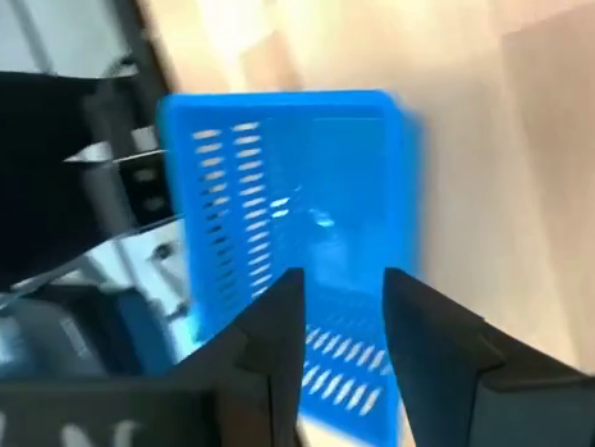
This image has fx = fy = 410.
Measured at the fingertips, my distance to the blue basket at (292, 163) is 137 millimeters.
